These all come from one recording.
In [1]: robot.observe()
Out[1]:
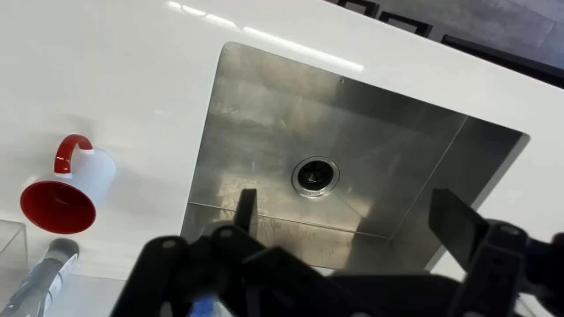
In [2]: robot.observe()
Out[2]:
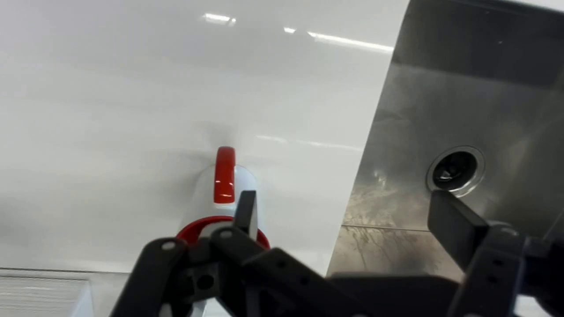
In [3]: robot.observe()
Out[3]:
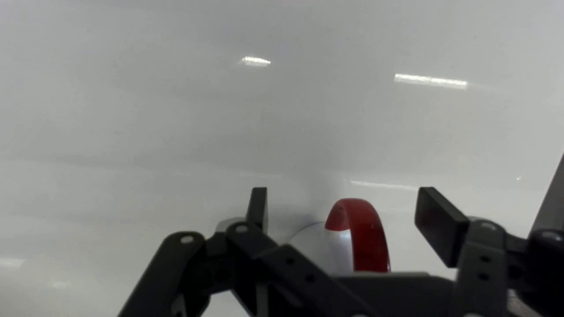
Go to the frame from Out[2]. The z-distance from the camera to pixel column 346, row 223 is 25.4 in.
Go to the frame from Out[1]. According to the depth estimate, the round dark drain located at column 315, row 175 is 30.8 in from the camera.
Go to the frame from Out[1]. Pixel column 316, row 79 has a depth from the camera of 25.8 in.
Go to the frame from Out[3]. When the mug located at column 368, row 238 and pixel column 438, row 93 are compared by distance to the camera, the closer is the mug located at column 368, row 238.
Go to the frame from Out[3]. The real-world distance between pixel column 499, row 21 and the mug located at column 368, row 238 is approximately 6.2 in.
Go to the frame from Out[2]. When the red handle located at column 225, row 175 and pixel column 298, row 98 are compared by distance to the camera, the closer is the red handle located at column 225, row 175.
